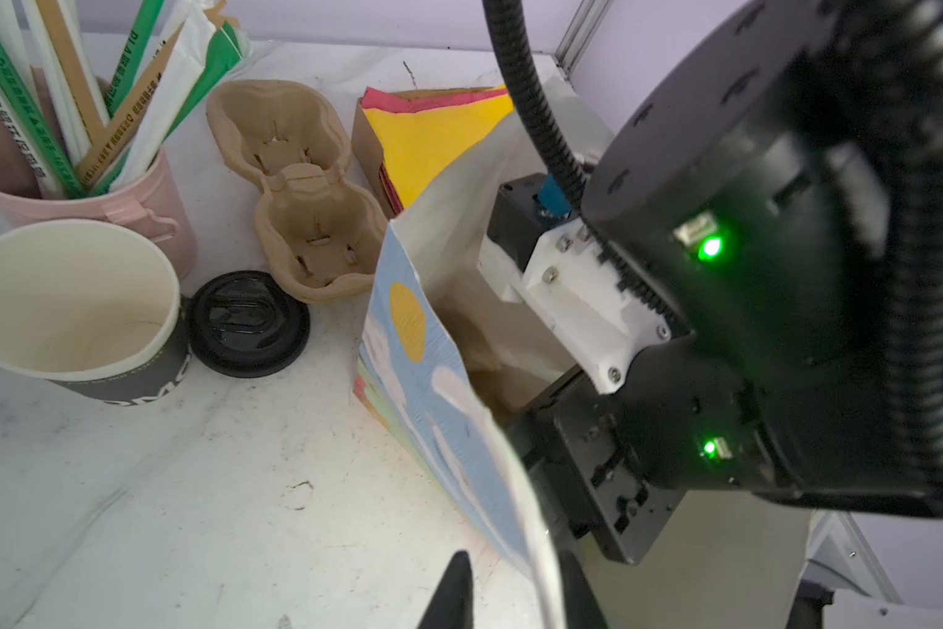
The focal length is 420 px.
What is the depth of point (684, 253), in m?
0.085
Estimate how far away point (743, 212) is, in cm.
7.6
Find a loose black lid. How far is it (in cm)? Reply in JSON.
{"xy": [246, 323], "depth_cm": 34.0}
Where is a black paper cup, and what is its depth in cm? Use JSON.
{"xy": [71, 308], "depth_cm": 25.8}
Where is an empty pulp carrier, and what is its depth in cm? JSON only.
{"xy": [302, 201], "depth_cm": 36.2}
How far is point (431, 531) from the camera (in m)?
0.361
